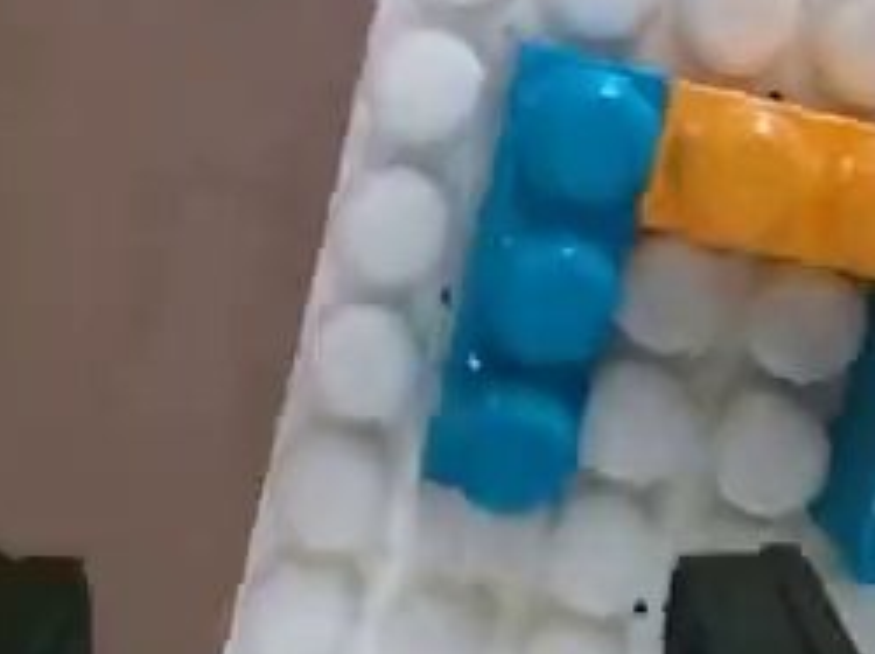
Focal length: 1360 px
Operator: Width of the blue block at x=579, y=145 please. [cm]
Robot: To grasp the blue block at x=579, y=145, the gripper must open about 3.0 cm.
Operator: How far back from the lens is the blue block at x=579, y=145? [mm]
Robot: Relative to the camera, the blue block at x=579, y=145 sits at a depth of 259 mm.
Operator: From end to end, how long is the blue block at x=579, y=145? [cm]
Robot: The longest measurement of the blue block at x=579, y=145 is around 9.0 cm.
